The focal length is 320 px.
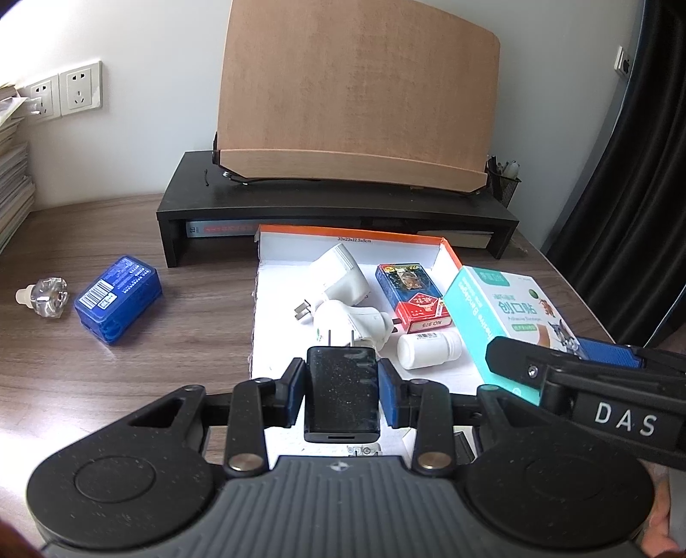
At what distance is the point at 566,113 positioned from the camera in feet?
1.742

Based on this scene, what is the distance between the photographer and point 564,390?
3.03 inches

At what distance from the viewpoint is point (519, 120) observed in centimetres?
53.3

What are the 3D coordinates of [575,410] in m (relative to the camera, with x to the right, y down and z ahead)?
(0.070, 0.035, 0.072)

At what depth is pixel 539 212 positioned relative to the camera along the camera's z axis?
73.9 cm

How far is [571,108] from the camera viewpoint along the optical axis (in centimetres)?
52.2

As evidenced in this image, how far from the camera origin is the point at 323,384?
0.433 ft

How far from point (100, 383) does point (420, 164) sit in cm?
44.8

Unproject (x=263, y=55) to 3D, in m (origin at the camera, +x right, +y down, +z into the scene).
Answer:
(-0.092, -0.277, 0.289)

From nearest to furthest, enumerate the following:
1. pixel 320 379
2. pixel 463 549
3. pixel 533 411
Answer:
pixel 463 549, pixel 533 411, pixel 320 379

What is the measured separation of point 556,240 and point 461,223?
56.4 centimetres

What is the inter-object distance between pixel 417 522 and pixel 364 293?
27.3 cm

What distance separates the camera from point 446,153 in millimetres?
412

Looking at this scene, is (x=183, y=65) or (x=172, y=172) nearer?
(x=183, y=65)

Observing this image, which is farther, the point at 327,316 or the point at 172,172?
the point at 172,172

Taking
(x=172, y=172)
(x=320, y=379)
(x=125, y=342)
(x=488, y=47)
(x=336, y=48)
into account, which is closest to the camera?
(x=320, y=379)

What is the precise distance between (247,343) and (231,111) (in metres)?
0.263

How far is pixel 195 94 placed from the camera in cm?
38.2

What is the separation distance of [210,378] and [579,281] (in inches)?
35.47

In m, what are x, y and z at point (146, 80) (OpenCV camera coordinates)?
(-0.297, -0.323, 0.339)

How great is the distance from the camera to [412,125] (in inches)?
14.96

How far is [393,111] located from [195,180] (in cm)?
26.7
